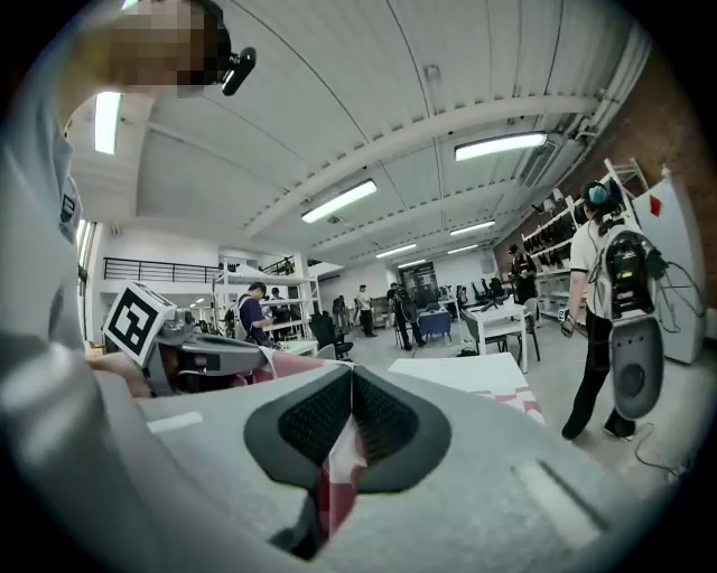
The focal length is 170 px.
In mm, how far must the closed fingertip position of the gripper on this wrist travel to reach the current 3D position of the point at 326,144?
2173

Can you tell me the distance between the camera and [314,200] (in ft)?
8.459

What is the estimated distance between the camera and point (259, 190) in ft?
6.682

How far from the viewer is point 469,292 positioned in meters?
4.776

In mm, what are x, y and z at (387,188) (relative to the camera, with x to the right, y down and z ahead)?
(524, -1545, 2581)

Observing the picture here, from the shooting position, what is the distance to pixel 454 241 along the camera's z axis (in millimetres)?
4765

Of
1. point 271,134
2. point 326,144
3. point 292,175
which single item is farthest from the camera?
point 292,175

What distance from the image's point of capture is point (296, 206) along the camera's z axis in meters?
2.618

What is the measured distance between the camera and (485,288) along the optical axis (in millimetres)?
4514

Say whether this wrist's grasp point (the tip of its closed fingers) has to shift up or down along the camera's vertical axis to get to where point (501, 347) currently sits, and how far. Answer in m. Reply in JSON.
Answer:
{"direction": "down", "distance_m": 0.917}

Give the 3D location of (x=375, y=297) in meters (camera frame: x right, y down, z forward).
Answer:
(0.596, 0.475, 4.930)

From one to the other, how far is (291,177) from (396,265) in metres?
4.261

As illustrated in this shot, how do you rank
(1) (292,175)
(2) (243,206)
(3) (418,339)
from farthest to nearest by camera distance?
(3) (418,339) > (2) (243,206) > (1) (292,175)

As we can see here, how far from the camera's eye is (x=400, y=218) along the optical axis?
3.505 meters

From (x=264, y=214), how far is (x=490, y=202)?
191.31 inches

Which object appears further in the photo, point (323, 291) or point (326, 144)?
point (323, 291)

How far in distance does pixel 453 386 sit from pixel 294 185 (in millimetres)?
2699

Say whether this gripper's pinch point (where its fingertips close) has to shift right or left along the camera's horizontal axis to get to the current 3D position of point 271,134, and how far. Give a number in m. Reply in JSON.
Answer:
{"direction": "left", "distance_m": 0.836}

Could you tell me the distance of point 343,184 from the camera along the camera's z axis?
90.99 inches

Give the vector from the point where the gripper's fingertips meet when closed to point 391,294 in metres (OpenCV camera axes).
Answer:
(0.756, 0.236, 3.356)

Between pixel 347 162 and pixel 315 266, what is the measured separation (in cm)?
382.0

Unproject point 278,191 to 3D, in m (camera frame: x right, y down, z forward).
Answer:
(-1.130, -1.307, 2.177)

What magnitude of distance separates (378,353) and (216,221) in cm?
418.9

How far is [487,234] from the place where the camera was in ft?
14.491

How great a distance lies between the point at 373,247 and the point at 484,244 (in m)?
3.576

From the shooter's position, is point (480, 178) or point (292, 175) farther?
point (480, 178)

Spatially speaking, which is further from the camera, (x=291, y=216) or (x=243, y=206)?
(x=291, y=216)
